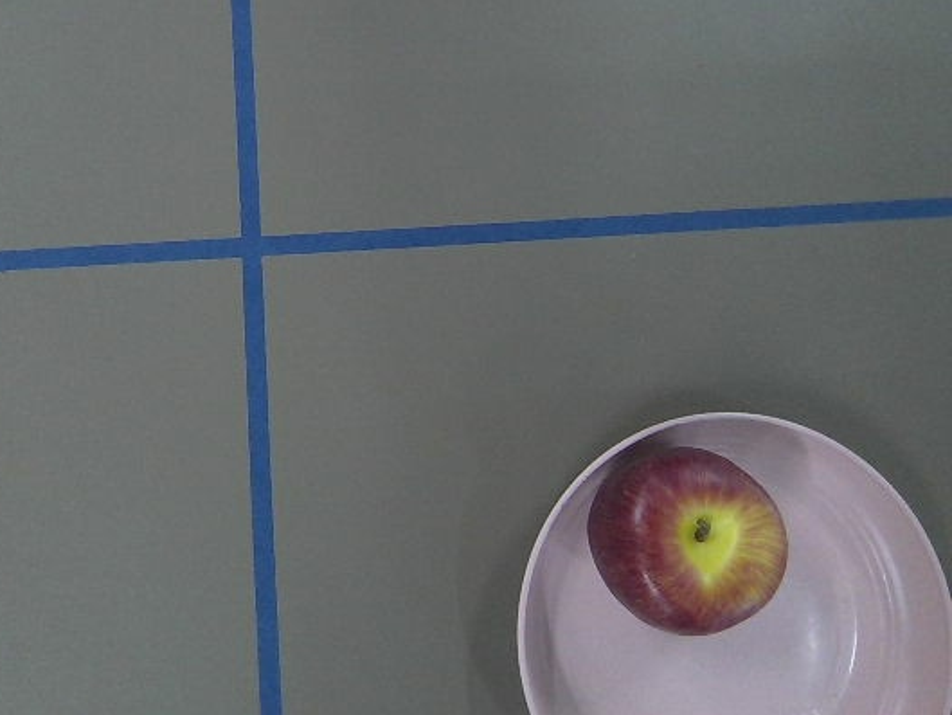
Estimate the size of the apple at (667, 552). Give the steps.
Actual span ≈ 7.6 cm
Edges: (612, 590), (764, 488)
Apparent span = √((764 - 612)² + (590 - 488)²) = 183 px
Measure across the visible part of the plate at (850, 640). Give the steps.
Actual span ≈ 19.1 cm
Edges: (528, 564), (938, 564)
Apparent span = 938 - 528 = 410 px
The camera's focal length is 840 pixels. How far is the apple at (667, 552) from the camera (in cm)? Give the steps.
Depth = focal length · actual span / apparent span = 840 · 7.6 / 183 = 34.9 cm
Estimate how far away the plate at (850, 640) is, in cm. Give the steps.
Depth = focal length · actual span / apparent span = 840 · 19.1 / 410 = 39.1 cm
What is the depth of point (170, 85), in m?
0.44
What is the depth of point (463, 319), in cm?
42.3
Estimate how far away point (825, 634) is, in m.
0.40
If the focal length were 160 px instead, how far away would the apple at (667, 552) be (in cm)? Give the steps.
Depth = focal length · actual span / apparent span = 160 · 7.6 / 183 = 6.6 cm
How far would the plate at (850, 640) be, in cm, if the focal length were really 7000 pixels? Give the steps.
Depth = focal length · actual span / apparent span = 7000 · 19.1 / 410 = 326.1 cm
